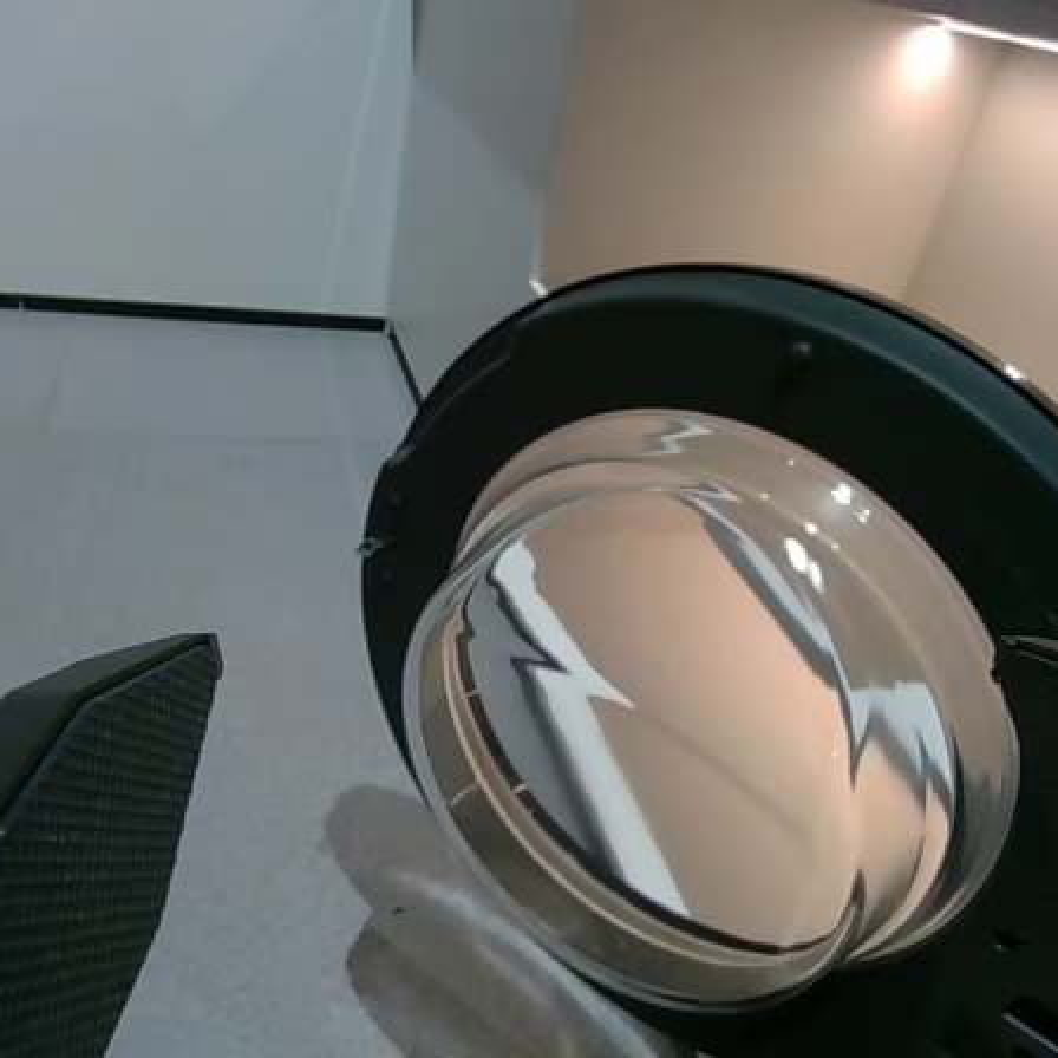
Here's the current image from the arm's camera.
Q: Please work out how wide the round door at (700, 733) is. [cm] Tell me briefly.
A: The real width of the round door at (700, 733) is roughly 33.1 cm.
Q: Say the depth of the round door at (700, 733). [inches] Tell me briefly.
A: The range from the camera to the round door at (700, 733) is 15.7 in.
